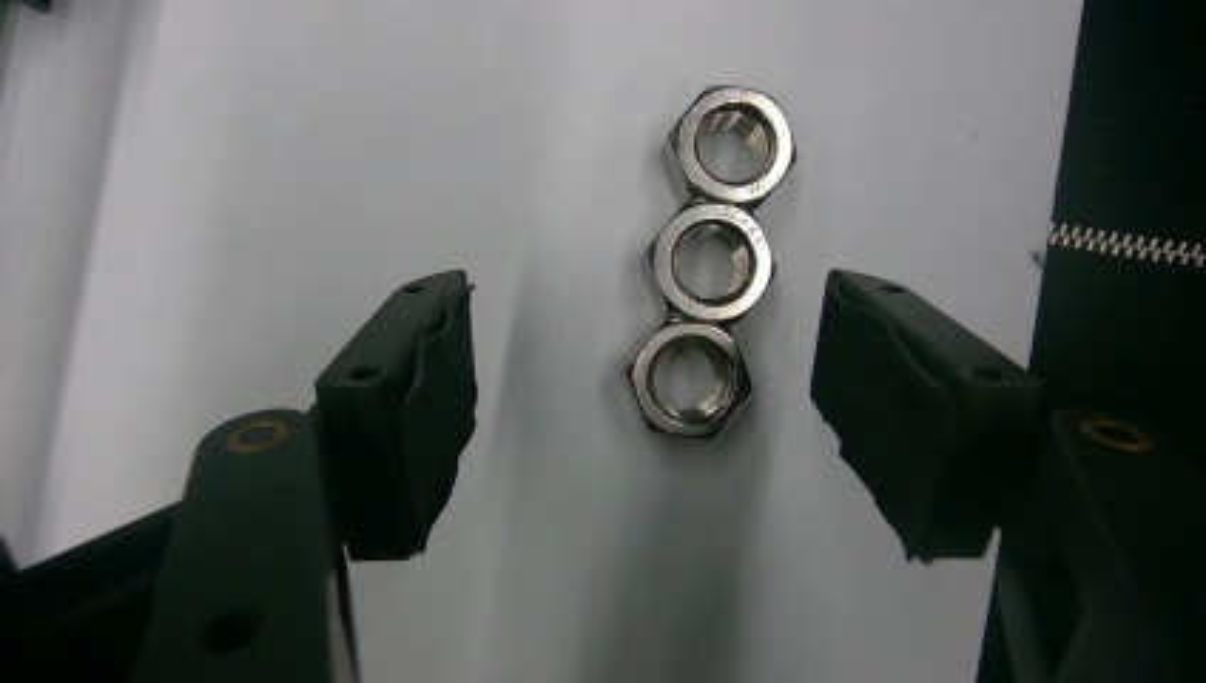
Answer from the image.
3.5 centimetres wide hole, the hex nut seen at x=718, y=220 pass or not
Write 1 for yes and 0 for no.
1
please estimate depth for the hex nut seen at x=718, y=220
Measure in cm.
11.3 centimetres
